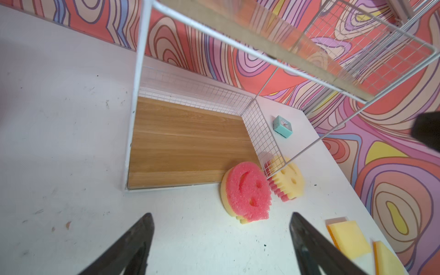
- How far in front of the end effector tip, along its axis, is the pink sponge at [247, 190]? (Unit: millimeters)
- Around 154 millimeters to go.
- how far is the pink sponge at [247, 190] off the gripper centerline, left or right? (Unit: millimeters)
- That's 53 millimeters to the right.
